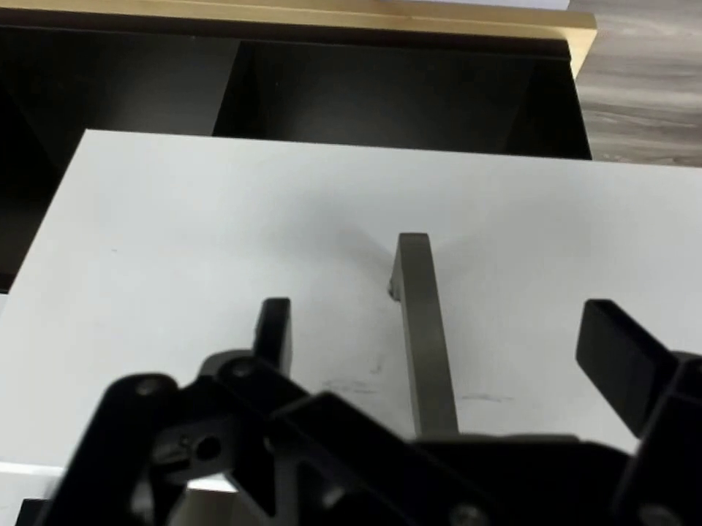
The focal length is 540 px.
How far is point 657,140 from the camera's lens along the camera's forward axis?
6.489 ft

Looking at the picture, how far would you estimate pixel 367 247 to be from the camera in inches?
9.70

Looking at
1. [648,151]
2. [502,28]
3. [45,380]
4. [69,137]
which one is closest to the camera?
[45,380]

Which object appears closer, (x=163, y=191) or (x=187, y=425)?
(x=187, y=425)

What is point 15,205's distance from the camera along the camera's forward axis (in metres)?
0.78

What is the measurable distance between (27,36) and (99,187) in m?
0.56

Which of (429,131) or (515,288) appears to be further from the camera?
(429,131)

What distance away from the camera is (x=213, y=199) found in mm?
259

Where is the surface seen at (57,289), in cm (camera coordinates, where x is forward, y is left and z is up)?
(22.5, 12.5, -1.1)

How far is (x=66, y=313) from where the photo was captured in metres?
0.22

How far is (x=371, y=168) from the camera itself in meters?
0.28

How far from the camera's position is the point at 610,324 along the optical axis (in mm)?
145

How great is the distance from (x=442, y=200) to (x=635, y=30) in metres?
1.72

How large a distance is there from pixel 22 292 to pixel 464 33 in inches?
23.60

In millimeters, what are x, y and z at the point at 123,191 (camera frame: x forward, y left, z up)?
(260, 112, 35)

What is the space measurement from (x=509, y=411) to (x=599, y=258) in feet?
0.30

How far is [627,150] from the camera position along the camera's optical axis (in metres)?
2.03

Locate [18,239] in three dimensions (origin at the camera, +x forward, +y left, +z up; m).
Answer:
(0.788, 0.496, 0.035)

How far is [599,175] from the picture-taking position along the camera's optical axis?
27.7 cm

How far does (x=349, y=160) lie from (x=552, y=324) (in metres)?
0.13

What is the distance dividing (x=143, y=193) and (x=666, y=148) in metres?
2.19

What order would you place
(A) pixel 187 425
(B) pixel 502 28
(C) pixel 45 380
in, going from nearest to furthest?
(A) pixel 187 425, (C) pixel 45 380, (B) pixel 502 28

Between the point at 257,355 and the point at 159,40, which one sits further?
the point at 159,40
